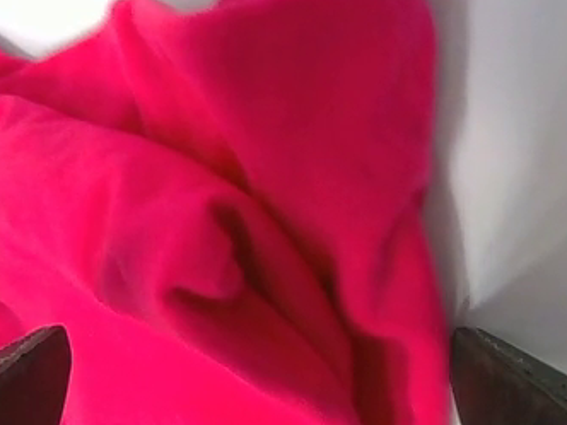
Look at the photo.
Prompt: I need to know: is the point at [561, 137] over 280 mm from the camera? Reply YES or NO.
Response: NO

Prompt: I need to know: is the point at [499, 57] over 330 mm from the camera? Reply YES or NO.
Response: NO

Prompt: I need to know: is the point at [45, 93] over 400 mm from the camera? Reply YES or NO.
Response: NO

